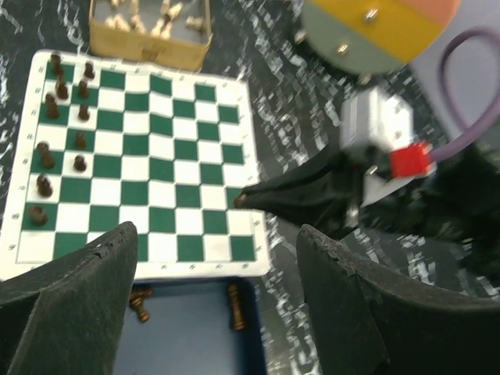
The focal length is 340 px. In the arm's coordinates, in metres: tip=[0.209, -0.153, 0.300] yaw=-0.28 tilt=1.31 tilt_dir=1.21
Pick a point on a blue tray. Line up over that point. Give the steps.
Blue tray: pixel (187, 343)
Spot straight below the gripper: (144, 301)
Error right in the image ≈ 0.055 m
Error up in the image ≈ -0.046 m
Image right, in the arm's axes = (cos(yaw), sin(yaw)) = (cos(-0.28), sin(-0.28)) = (0.961, -0.276)
Image up, in the arm's axes = (-sin(yaw), cos(yaw)) = (0.276, 0.961)
Move = error right × image right + error up × image up = 0.055 × (0.961, -0.276) + (-0.046) × (0.276, 0.961) = (0.040, -0.059) m
New position = tip + move = (0.209, -0.153) + (0.040, -0.059) = (0.249, -0.212) m
Distance to move = √(0.040² + (-0.059)²) = 0.071 m
Lined up to begin with (within 0.02 m)? 0.071 ≥ 0.02, so no
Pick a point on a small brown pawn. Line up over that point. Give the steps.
Small brown pawn: pixel (37, 214)
Spot straight below the gripper: (144, 301)
Error right in the image ≈ -0.128 m
Error up in the image ≈ 0.084 m
Image right, in the arm's axes = (cos(yaw), sin(yaw)) = (cos(-0.28), sin(-0.28)) = (0.961, -0.276)
Image up, in the arm's axes = (-sin(yaw), cos(yaw)) = (0.276, 0.961)
Move = error right × image right + error up × image up = -0.128 × (0.961, -0.276) + 0.084 × (0.276, 0.961) = (-0.100, 0.116) m
New position = tip + move = (0.209, -0.153) + (-0.100, 0.116) = (0.109, -0.037) m
Distance to move = √((-0.100)² + 0.116²) = 0.153 m
Lined up to begin with (within 0.02 m)? 0.153 ≥ 0.02, so no
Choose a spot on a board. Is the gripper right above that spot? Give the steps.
Board: pixel (170, 155)
Spot straight below the gripper: (144, 301)
Error right in the image ≈ 0.019 m
Error up in the image ≈ 0.203 m
Image right, in the arm's axes = (cos(yaw), sin(yaw)) = (cos(-0.28), sin(-0.28)) = (0.961, -0.276)
Image up, in the arm's axes = (-sin(yaw), cos(yaw)) = (0.276, 0.961)
Move = error right × image right + error up × image up = 0.019 × (0.961, -0.276) + 0.203 × (0.276, 0.961) = (0.074, 0.190) m
New position = tip + move = (0.209, -0.153) + (0.074, 0.190) = (0.283, 0.037) m
Distance to move = √(0.074² + 0.190²) = 0.204 m
Lined up (within 0.02 m)? 0.204 ≥ 0.02, so no
